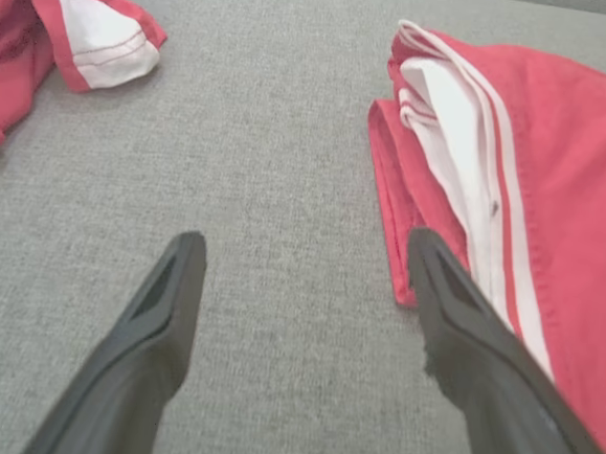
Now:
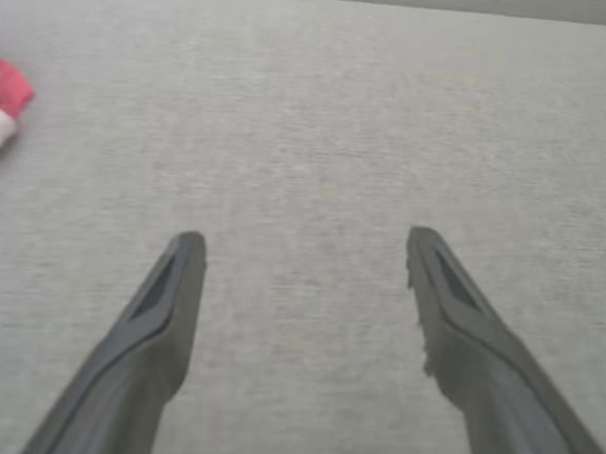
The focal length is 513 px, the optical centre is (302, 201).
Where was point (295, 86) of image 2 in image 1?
[381, 46]
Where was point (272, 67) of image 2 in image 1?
[361, 31]
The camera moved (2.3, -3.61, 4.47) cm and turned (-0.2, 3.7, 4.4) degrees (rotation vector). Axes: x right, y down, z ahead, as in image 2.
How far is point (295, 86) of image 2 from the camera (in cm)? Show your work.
Match in image 1: (381, 46)
Lens distortion: small
With the camera's turn undone = (381, 46) rotated by (0.2, -3.7, -4.4) degrees = (335, 41)
Disparity in y = 41 - 86 = -45 px
Pixels from centre = 41 - 201 = -160 px
Depth = (focal length * move down - pixels from centre * move ahead) / disparity = (513 * (-3.61) - (-160) * 4.47) / (-45) = (-1851.93 - (-715.2)) / (-45) = -1136.73 / (-45) = 25.3 cm
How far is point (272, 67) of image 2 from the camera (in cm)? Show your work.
Match in image 1: (361, 31)
Lens distortion: small
With the camera's turn undone = (361, 31) rotated by (0.2, -3.7, -4.4) degrees = (315, 27)
Disparity in x = 315 - 272 = 43 px
Pixels from centre = 315 - 302 = 13 px
Depth = (focal length * move right - pixels from centre * move ahead) / disparity = (513 * 2.3 - 13 * 4.47) / 43 = (1179.9 - 58.11) / 43 = 1121.79 / 43 = 26.1 cm
